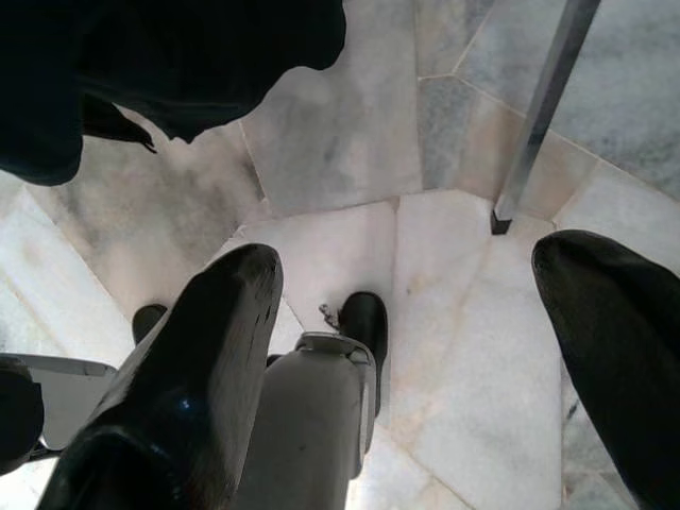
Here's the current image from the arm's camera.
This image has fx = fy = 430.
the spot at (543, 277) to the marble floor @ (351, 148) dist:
55.3 cm.
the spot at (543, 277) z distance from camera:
9.7 cm.
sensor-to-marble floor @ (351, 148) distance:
62.7 cm.
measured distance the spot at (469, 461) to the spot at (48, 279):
69.0 cm.
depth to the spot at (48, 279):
66.6 cm.
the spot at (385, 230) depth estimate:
62.5 cm.
